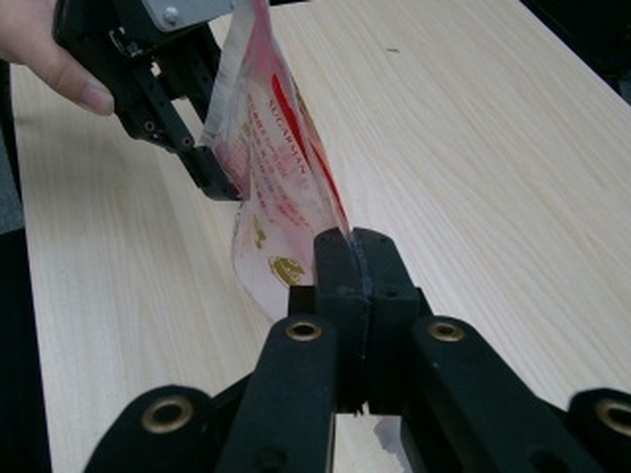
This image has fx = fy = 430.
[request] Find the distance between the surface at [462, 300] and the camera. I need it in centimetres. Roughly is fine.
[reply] Roughly 32 cm.
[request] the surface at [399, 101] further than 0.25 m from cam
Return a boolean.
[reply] true
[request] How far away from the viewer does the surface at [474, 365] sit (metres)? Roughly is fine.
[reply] 0.06 m or so.
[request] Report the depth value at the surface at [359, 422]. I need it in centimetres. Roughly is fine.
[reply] 27 cm from the camera.
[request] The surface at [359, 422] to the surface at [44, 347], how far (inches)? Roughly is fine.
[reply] approx 8 in
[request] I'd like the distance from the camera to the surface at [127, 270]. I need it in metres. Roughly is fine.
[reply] I'd say 0.31 m.
